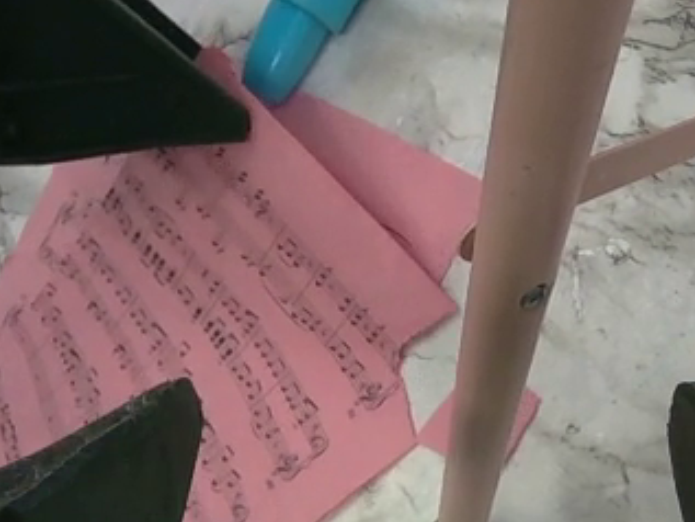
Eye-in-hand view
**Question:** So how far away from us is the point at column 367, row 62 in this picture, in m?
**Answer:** 0.333 metres

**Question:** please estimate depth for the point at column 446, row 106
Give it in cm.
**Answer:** 30.7 centimetres

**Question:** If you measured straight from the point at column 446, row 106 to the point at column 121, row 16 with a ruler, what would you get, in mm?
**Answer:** 110 millimetres

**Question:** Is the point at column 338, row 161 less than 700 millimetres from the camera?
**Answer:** Yes

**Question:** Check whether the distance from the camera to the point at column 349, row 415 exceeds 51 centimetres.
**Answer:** No

